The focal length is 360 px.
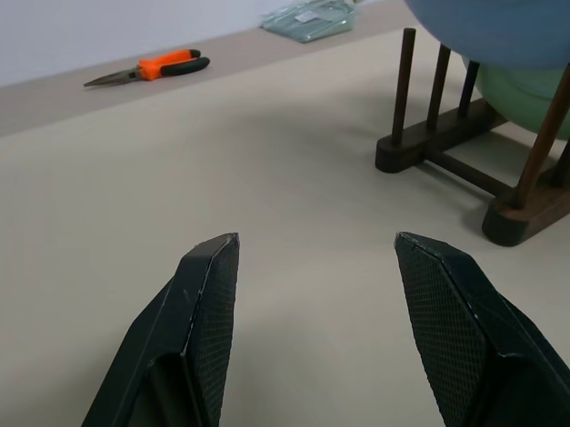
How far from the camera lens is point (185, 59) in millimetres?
507

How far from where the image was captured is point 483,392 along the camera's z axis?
0.202 feet

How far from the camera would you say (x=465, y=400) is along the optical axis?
0.066 metres

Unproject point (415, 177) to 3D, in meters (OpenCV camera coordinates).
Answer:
(0.095, -0.026, 0.261)

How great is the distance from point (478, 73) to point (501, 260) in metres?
0.157

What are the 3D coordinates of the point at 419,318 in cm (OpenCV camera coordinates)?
(3.3, 2.6, 8.8)

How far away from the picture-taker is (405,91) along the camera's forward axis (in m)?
0.241

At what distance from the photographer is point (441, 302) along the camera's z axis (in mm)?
74

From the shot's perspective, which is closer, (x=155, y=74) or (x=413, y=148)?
(x=413, y=148)

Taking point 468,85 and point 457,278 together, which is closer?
point 457,278

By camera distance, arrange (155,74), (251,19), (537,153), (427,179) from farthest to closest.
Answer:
1. (251,19)
2. (155,74)
3. (427,179)
4. (537,153)

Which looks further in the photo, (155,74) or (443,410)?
(155,74)

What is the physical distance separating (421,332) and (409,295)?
1.1 centimetres

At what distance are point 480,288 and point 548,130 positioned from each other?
0.148 meters

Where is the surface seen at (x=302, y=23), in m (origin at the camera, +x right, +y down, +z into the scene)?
(0.028, -0.315, 0.588)

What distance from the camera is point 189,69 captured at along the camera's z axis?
0.482 metres

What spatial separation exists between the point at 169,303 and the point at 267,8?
692mm

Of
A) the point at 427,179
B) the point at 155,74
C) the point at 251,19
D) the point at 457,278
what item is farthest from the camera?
the point at 251,19

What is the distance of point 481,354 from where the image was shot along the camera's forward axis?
61 mm

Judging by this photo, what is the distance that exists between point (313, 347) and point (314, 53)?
479 millimetres

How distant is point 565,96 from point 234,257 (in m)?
0.168

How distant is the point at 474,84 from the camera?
0.276 meters

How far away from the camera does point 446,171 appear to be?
26.4 centimetres
